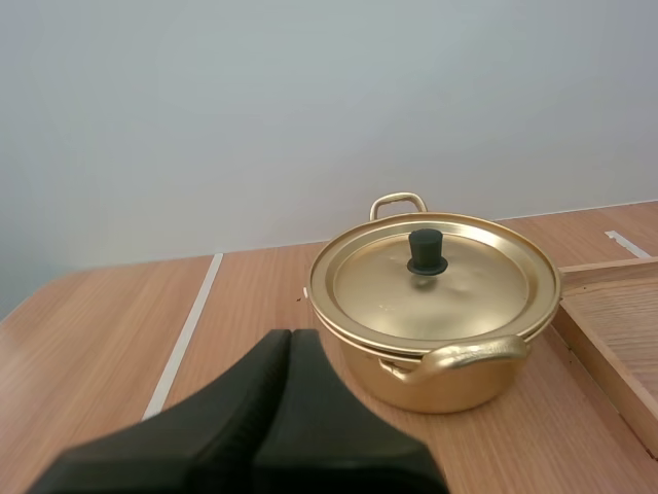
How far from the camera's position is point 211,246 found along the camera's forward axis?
0.500 meters

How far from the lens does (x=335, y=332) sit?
0.248 m

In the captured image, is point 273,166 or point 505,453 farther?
point 273,166

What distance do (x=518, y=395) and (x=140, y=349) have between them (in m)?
0.313

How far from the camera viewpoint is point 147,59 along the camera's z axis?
1.268 ft

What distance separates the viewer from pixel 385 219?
13.94 inches

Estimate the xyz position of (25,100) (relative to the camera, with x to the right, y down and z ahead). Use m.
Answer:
(-0.317, -0.148, 0.403)

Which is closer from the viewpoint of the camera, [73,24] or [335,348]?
[335,348]

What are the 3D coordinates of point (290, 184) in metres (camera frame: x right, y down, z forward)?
(-0.053, -0.070, 0.461)

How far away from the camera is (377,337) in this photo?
23.1 centimetres

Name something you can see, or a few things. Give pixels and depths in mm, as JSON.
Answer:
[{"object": "black knob", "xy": [426, 249], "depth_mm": 268}]

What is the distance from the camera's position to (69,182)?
0.451 metres

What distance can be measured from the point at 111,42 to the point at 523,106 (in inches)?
16.51

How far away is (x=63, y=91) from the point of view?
0.399 m

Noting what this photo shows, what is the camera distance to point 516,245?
0.985 ft

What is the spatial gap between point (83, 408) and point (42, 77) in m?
0.320

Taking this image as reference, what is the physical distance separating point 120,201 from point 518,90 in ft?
1.504

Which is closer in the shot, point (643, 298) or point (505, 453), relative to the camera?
point (505, 453)
